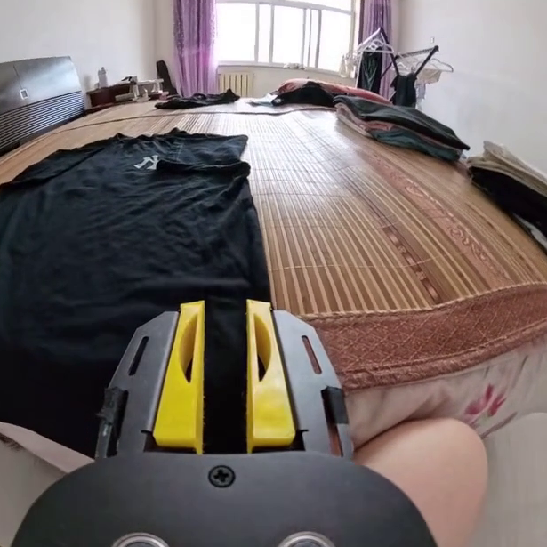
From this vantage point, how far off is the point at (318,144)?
I'd estimate 47.8 inches.
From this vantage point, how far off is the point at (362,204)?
I'd estimate 29.3 inches.
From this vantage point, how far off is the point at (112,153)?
I'd estimate 37.9 inches.
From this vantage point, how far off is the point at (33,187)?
I'd estimate 27.0 inches.
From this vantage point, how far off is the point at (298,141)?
I'd estimate 49.9 inches.
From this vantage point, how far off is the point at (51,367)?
I'd estimate 10.8 inches.
